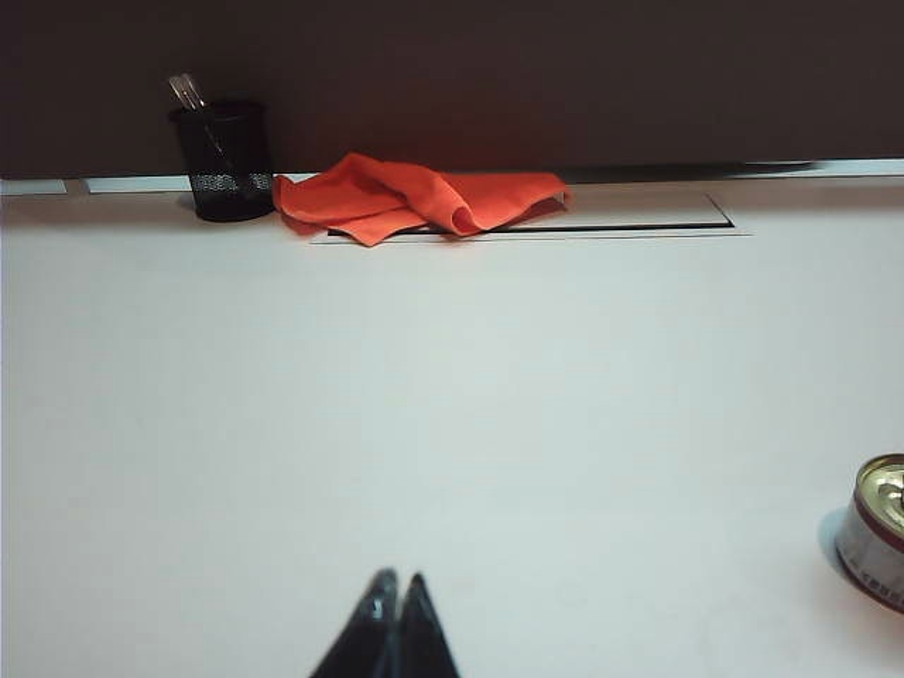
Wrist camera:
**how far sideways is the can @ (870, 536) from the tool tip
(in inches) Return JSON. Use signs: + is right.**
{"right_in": 6.5}

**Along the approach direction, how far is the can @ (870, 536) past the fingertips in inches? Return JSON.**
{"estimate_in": 4.7}

